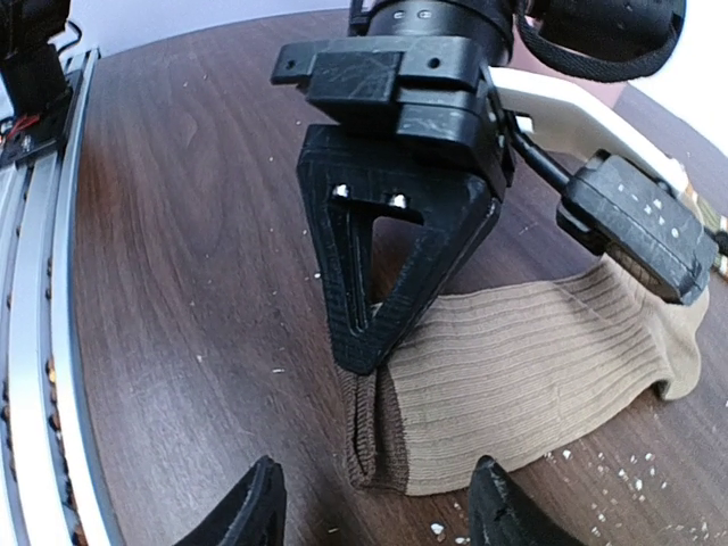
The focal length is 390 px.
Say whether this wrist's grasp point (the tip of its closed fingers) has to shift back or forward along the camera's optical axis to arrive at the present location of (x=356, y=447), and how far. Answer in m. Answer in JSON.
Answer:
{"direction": "forward", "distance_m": 0.036}

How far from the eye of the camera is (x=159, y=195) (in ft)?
0.677

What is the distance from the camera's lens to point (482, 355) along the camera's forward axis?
15.6 centimetres

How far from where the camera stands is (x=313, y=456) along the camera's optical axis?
0.415 ft

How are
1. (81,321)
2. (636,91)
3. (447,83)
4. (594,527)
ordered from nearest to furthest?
(447,83) → (594,527) → (81,321) → (636,91)

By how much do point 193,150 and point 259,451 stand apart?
201 mm

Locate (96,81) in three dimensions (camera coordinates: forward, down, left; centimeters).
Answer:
(32.5, -21.5, 31.1)

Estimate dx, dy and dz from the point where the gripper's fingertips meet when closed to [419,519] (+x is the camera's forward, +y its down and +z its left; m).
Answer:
(0.022, 0.032, -0.016)

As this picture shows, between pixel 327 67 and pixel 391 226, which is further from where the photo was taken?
pixel 391 226

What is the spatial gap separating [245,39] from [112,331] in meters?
0.395

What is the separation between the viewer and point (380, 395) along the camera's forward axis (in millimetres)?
141

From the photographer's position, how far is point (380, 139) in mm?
117

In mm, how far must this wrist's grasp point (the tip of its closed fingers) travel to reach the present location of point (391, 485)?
36

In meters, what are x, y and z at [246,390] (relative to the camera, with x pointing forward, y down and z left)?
(0.140, 0.047, 0.048)

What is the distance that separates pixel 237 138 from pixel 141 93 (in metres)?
0.155

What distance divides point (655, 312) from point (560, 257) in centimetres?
6.5

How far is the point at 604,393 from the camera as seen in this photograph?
0.144 metres

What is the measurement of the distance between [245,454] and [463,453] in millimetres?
80

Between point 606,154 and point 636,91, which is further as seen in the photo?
point 636,91

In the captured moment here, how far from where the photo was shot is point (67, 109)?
25.8cm

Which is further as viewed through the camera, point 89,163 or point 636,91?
point 636,91

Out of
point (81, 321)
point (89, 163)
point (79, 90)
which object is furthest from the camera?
point (79, 90)

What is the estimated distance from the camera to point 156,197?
0.205 metres

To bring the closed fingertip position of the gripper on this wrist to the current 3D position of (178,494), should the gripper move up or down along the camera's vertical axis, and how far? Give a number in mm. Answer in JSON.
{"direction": "down", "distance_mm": 26}

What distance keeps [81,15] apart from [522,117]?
0.615m

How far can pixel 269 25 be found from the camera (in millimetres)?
432

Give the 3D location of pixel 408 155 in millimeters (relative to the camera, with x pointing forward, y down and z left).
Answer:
(114, -35, -12)
